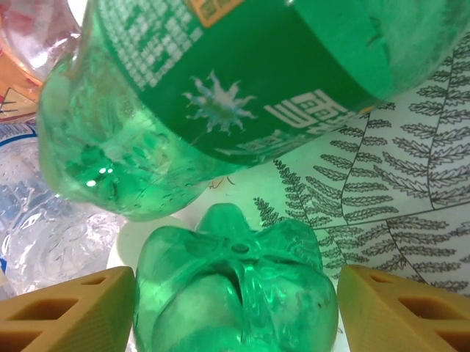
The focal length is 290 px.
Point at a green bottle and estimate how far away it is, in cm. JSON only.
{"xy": [224, 286], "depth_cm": 7.0}
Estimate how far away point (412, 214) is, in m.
0.08
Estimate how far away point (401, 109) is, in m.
0.08
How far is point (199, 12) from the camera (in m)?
0.04
